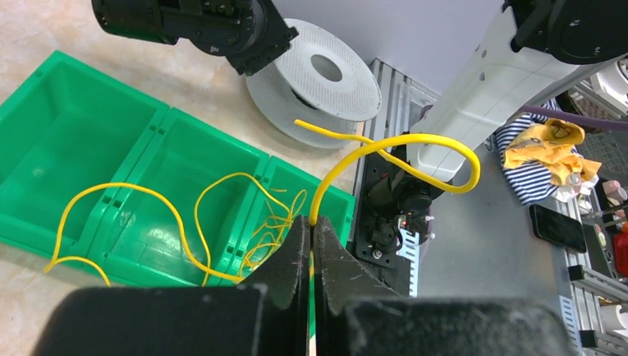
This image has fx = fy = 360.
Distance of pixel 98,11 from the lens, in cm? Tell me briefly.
Pixel 98,11 sits 26.8 cm from the camera.
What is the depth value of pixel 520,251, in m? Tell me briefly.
Seen from the camera, pixel 520,251 lies at a depth of 0.674 m.
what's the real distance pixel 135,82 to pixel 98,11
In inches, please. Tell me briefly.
Taking depth into account, pixel 135,82 and pixel 98,11 are 8.2 in apart.
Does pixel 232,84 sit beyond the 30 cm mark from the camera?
yes
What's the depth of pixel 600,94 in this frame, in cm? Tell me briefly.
The estimated depth of pixel 600,94 from the camera is 108.9 cm.
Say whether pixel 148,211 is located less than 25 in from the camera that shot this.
yes
